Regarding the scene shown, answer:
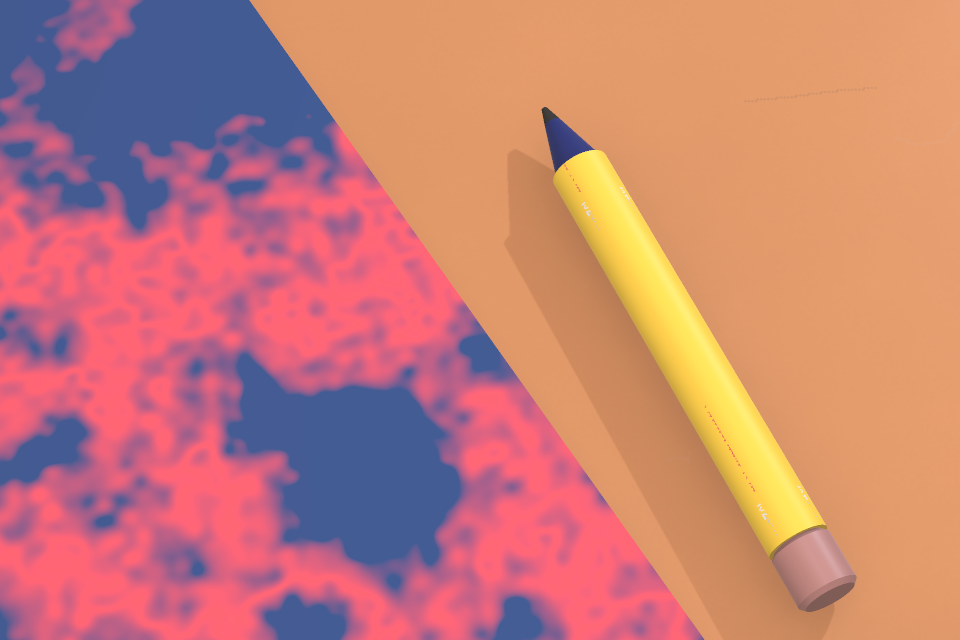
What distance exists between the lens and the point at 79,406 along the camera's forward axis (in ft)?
1.30

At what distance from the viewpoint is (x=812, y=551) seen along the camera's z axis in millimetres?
368

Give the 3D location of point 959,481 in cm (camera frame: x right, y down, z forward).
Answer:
(9.2, 3.1, 38.7)

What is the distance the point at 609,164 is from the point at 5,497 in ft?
0.45

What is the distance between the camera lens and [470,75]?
1.415ft

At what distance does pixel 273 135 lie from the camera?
42.4 cm

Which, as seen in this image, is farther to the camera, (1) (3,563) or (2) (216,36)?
(2) (216,36)

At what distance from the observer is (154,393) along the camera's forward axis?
396mm

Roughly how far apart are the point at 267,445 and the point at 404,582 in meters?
0.04

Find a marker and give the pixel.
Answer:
[699, 373]

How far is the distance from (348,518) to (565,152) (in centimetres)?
8.8

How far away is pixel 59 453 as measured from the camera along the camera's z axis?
15.38 inches

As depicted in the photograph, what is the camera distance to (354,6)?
0.44 m

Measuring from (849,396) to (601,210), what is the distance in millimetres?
61

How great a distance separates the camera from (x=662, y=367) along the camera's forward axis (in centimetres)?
39.1

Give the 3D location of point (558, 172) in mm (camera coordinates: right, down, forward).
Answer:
(16, -30, 409)

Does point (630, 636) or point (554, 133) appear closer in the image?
point (630, 636)

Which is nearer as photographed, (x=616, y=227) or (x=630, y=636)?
(x=630, y=636)
